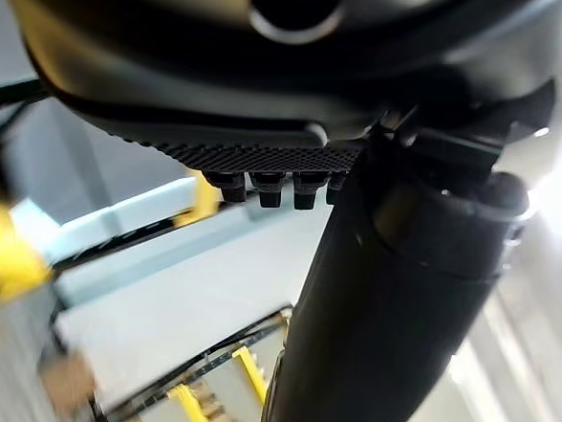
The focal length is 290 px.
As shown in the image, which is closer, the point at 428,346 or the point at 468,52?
the point at 468,52

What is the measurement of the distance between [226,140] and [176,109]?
1.3 centimetres

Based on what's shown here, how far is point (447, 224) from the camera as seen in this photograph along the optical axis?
0.054m

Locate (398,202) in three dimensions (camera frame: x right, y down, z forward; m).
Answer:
(0.023, -0.002, 0.057)

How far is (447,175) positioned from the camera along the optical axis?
0.176 feet

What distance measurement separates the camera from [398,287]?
6.0 cm

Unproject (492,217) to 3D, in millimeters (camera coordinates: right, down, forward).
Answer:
(40, 1, 53)

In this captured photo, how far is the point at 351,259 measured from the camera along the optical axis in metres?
0.067

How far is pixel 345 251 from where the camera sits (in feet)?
0.227

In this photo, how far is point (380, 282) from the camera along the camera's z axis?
0.062 m

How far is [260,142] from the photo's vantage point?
2.74 inches

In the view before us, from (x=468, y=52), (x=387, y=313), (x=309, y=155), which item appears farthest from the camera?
(x=309, y=155)

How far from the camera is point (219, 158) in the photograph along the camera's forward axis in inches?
3.58

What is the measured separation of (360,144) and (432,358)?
0.053m

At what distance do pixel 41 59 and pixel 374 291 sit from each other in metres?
0.077

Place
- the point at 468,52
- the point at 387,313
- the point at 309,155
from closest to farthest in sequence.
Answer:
the point at 468,52 < the point at 387,313 < the point at 309,155

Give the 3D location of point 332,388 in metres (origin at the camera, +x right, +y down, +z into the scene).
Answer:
(0.013, 0.047, 0.073)

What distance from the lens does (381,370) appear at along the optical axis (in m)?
0.068

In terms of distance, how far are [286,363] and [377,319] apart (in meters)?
0.039

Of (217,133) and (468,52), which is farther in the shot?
(217,133)

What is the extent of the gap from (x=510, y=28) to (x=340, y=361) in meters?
0.070

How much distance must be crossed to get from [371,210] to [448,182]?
0.050 ft

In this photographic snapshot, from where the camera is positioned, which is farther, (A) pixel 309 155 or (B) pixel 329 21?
(A) pixel 309 155
